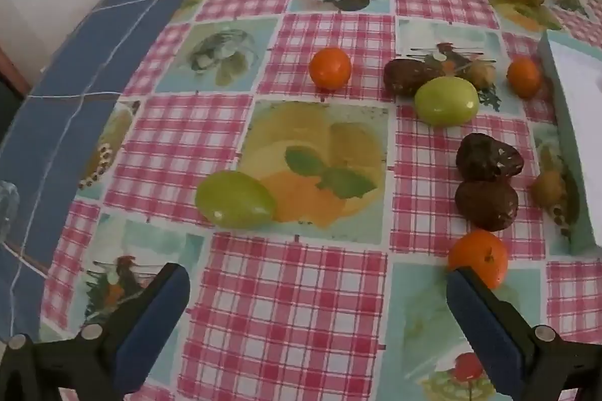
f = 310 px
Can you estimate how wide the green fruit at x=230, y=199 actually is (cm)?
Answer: 3.7 centimetres
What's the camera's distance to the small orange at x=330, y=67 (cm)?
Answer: 23.7 centimetres
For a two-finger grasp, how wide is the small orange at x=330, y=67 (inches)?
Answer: 1.4 inches
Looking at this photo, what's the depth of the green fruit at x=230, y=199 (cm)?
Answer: 18.7 centimetres
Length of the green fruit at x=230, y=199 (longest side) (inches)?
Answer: 2.1 inches
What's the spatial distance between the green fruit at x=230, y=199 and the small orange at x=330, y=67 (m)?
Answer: 0.130 metres
